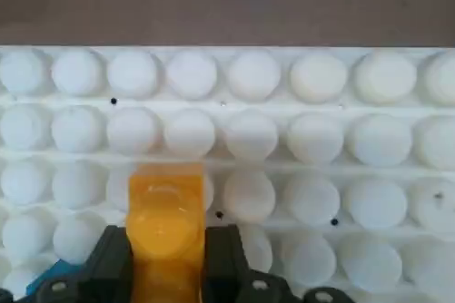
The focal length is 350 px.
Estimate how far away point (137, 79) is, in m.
0.184
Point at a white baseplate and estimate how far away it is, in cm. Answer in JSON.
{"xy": [337, 137], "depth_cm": 17.2}
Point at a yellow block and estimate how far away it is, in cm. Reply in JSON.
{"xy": [164, 259], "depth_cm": 12.0}
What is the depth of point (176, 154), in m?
0.186
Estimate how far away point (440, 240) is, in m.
0.171
